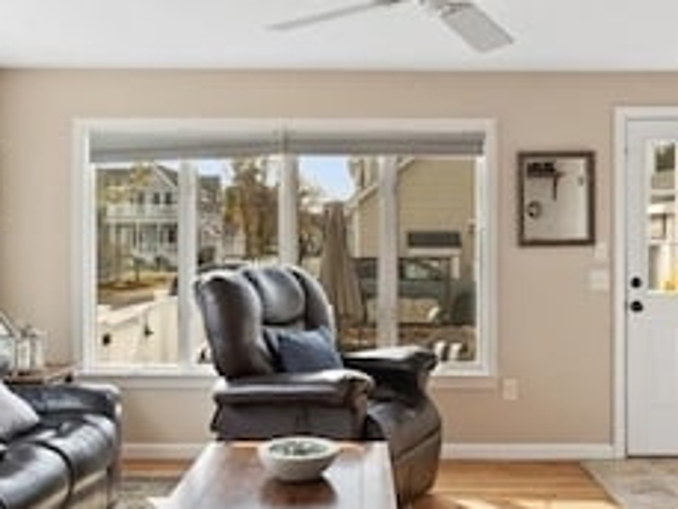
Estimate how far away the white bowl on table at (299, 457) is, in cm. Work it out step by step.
Opposite edges: (257, 450), (341, 450)
Actual size ~ 27.6 cm
Apparent size = 341 - 257 = 84 px
Focal length ~ 900 px
Depth = focal length * actual size / apparent size = 900 * 27.6 / 84 = 295.7 cm
